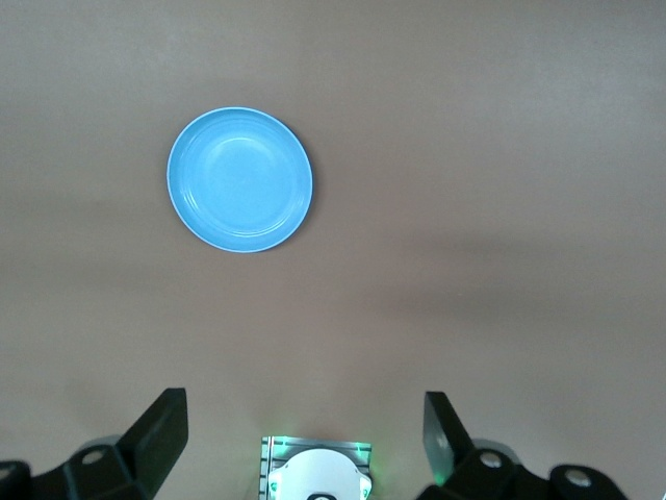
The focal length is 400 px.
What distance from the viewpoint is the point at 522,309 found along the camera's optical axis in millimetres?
637

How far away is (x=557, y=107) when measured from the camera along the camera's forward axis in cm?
54.9

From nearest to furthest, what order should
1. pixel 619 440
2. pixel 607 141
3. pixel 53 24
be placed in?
pixel 53 24, pixel 607 141, pixel 619 440

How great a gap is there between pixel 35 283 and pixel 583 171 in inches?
33.05

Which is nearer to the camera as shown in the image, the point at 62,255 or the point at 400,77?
the point at 400,77

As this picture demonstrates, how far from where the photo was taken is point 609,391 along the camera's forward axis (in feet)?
2.238

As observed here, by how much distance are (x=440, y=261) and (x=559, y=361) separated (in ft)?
0.904

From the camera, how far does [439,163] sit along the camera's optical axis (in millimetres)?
570

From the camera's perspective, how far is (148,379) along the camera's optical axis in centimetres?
67.1

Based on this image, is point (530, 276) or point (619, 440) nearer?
point (530, 276)

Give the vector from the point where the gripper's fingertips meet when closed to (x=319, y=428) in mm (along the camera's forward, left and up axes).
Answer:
(538, 17, -250)

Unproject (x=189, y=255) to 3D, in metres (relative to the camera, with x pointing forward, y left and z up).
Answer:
(0.608, 0.220, -0.006)

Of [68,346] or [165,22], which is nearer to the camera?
[165,22]

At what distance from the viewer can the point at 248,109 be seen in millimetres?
533

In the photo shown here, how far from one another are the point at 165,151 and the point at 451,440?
0.558 m

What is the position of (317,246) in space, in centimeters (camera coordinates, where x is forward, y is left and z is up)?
(60.4, 2.7, 0.8)

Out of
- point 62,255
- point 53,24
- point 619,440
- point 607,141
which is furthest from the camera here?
point 619,440

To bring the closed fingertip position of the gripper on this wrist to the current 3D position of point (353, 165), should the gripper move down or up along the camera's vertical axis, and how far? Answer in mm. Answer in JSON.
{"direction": "up", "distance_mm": 182}

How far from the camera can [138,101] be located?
543 millimetres

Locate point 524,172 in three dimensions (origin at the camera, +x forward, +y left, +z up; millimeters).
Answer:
(575, -272, 114)

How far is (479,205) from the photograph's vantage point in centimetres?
58.8

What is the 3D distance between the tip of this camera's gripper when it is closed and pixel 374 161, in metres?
0.450

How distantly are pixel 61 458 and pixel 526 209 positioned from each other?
89.5 cm

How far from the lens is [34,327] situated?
2.102 feet

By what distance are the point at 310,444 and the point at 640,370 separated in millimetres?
578

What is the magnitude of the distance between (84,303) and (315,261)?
0.372 meters

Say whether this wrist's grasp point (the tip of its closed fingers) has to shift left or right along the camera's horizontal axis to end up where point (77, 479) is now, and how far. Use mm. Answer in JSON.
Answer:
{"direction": "left", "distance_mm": 52}
